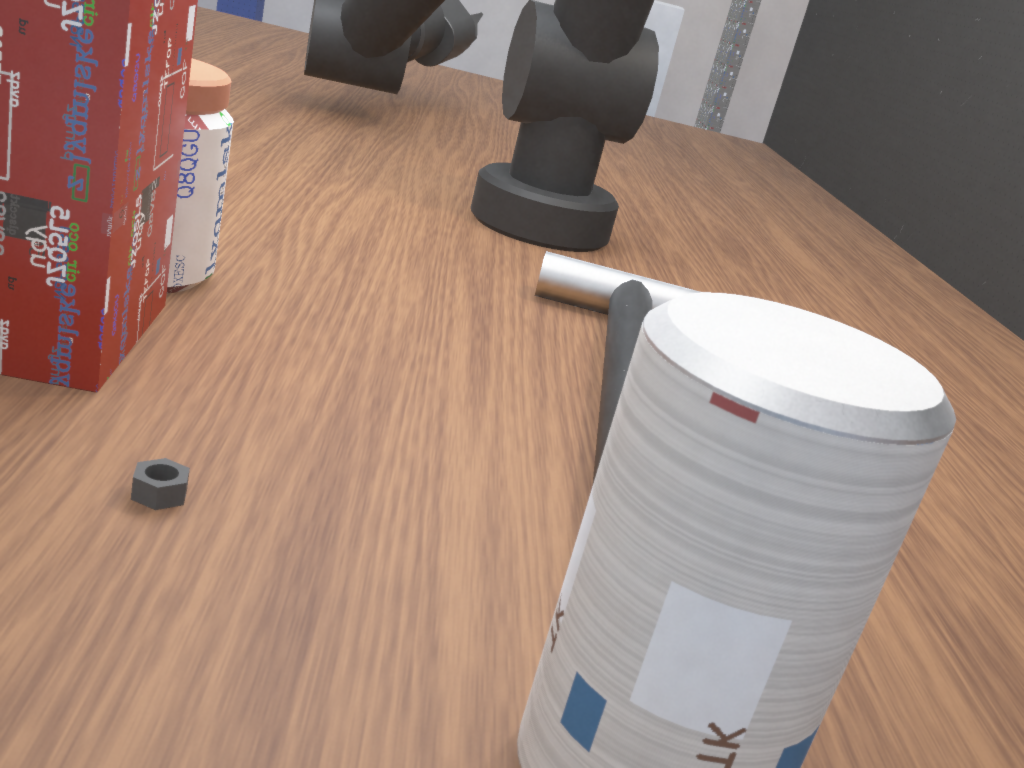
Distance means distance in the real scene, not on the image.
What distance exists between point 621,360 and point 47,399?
0.240 metres

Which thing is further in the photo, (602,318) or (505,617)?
(602,318)

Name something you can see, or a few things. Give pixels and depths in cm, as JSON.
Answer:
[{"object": "nut", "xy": [160, 483], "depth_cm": 31.6}]

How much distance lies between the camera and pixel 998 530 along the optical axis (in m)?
0.453

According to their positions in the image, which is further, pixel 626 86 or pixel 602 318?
pixel 626 86

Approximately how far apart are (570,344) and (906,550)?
0.202 meters

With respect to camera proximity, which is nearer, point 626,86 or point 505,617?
point 505,617

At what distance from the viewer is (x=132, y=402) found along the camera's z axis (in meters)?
0.376

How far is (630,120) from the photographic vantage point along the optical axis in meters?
0.694

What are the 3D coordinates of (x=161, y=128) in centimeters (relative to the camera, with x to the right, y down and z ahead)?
(-13.5, -9.8, 39.2)

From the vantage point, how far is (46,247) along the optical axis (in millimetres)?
352

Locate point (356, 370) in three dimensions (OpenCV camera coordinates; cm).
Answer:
(-6.8, -0.6, 44.8)

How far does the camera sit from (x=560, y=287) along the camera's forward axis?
0.590 meters

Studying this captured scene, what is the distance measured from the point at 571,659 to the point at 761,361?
0.264 ft

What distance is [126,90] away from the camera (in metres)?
0.337

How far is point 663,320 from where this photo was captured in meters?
0.209

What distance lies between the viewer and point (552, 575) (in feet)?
1.103

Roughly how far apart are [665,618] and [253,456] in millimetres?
199
